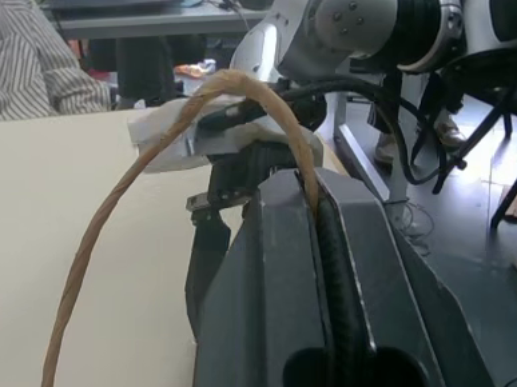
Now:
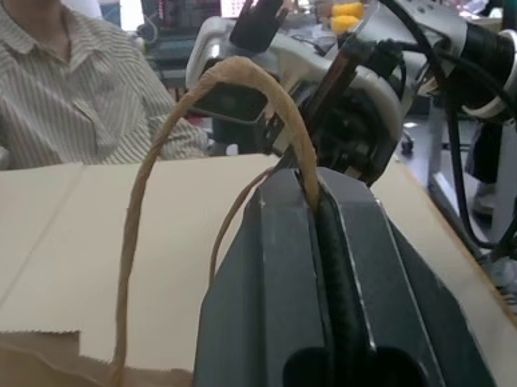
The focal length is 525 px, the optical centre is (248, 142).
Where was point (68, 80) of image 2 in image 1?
out of view
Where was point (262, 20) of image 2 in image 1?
moved
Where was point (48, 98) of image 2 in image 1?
out of view
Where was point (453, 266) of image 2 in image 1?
hidden
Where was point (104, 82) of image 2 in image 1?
out of view
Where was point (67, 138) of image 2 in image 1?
out of view
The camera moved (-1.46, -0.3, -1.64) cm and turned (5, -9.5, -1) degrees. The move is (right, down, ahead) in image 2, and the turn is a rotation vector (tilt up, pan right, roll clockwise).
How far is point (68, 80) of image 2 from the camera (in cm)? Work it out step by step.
Match in image 1: out of view, so can't triangulate
Depth by eye: about 96.1 cm
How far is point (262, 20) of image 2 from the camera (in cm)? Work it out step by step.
Match in image 1: it moved, so can't triangulate
Depth by eye: about 27.3 cm
